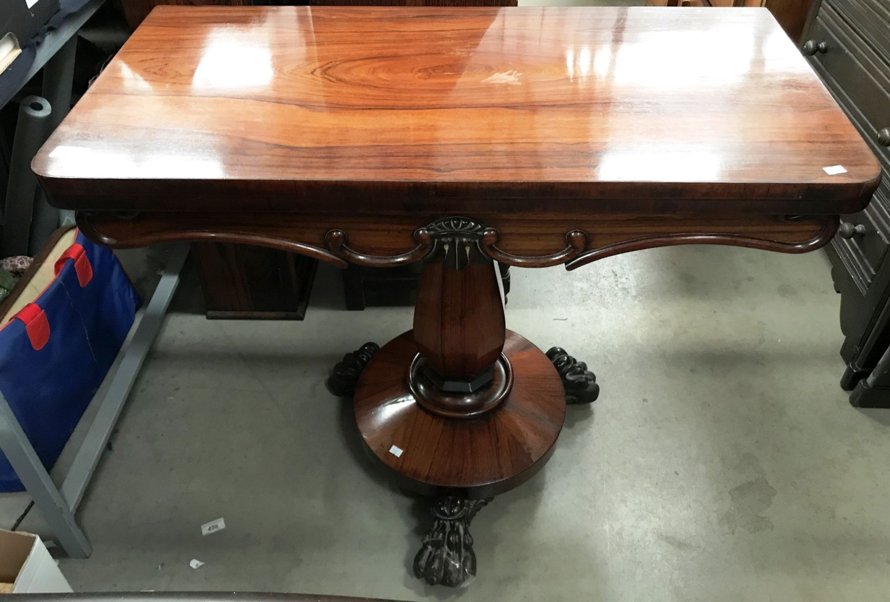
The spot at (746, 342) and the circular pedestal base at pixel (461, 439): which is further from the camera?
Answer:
The spot at (746, 342)
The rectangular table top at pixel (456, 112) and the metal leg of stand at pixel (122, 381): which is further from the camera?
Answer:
The metal leg of stand
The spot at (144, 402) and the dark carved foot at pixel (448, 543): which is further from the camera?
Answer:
The spot at (144, 402)
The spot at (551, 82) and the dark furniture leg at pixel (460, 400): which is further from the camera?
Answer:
The dark furniture leg at pixel (460, 400)
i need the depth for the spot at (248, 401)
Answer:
192.8 cm
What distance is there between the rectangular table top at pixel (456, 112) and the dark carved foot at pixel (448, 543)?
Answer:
70.7 cm
